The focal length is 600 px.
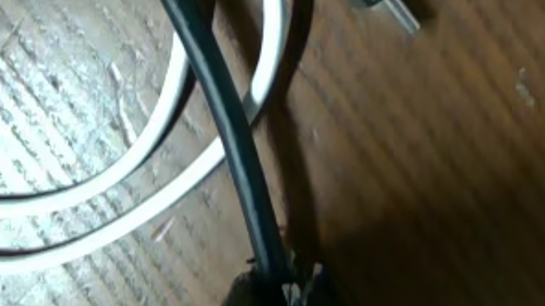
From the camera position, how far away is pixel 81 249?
99mm

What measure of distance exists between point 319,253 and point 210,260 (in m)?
0.018

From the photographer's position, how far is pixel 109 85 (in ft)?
0.306

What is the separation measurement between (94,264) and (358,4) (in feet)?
0.197

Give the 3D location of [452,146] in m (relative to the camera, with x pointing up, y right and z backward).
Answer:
(0.001, 0.027, -0.092)

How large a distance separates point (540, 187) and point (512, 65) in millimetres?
19

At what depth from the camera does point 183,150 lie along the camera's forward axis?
95mm

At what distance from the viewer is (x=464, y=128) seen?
0.298ft

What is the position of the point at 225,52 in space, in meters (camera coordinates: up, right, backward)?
(0.015, -0.007, -0.091)

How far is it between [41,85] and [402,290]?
0.217 feet

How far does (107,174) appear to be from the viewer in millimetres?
96

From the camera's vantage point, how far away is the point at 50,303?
0.103m

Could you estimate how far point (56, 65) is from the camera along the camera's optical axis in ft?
0.305

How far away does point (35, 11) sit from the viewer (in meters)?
0.091

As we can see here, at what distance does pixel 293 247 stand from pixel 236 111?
0.026 metres

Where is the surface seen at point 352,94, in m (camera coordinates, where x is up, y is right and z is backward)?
(0.009, 0.012, -0.091)

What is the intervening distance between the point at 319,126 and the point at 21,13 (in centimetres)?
5.0

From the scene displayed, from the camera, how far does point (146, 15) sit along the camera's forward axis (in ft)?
0.296
